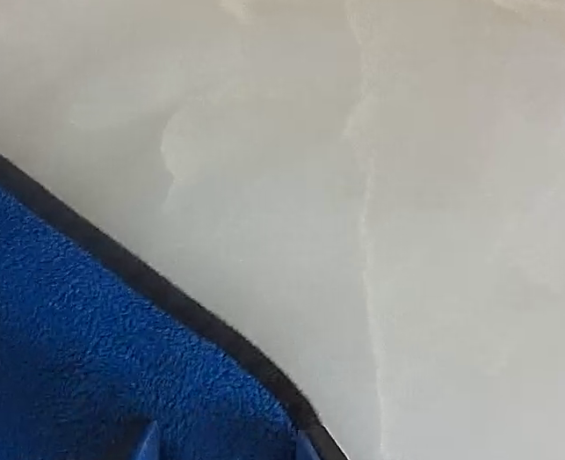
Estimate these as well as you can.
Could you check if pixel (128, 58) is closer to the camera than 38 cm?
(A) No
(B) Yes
(B) Yes

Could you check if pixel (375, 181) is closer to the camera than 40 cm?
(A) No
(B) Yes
(B) Yes

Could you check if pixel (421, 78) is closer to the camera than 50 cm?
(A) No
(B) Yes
(B) Yes

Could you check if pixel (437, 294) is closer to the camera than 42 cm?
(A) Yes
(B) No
(A) Yes

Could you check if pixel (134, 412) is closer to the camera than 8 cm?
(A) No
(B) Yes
(A) No

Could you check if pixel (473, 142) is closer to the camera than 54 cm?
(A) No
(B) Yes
(B) Yes

